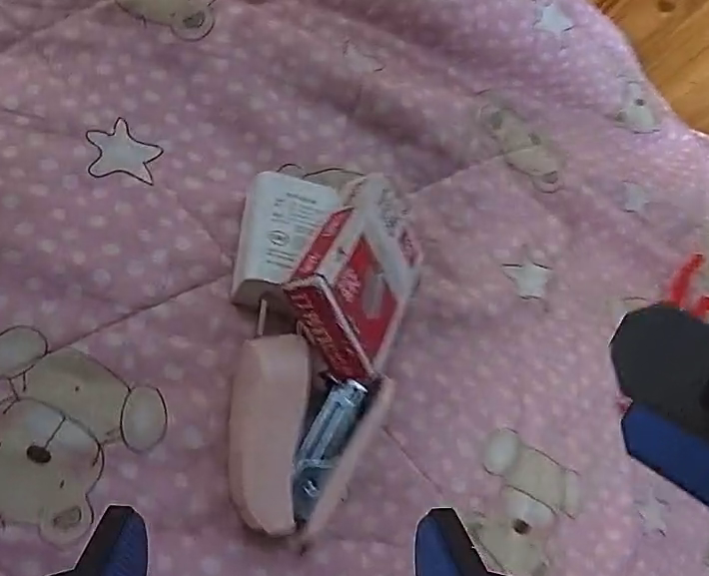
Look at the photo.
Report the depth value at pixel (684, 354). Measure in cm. Close to 9.7 cm.
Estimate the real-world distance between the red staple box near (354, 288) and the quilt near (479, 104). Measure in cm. Around 14.7 cm, point to point.
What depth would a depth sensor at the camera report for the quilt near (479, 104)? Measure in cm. Roughly 28.1 cm.
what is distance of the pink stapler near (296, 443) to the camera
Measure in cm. Estimated at 17.3 cm.
